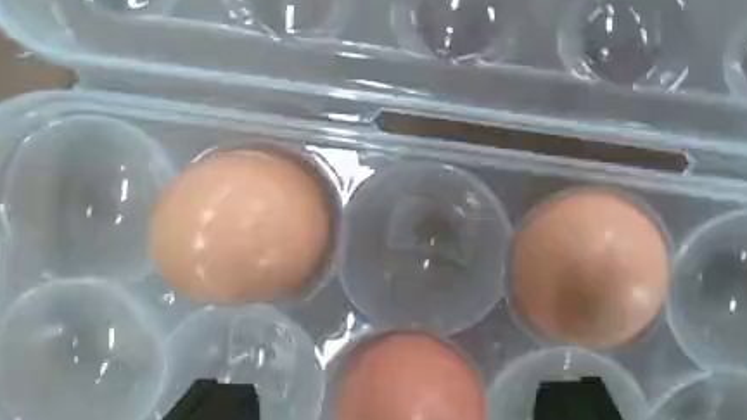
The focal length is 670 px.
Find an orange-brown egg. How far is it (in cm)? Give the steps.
Pixel: (241, 227)
Opposite edges: (153, 227), (332, 227)
Size in the image = 332 − 153 = 179 px
True size ≈ 4.6 cm
Distance = focal length × true size / size in the image = 670 × 4.6 / 179 = 17.2 cm
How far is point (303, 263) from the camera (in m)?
0.179
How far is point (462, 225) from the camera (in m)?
0.192
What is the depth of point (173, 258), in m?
0.165
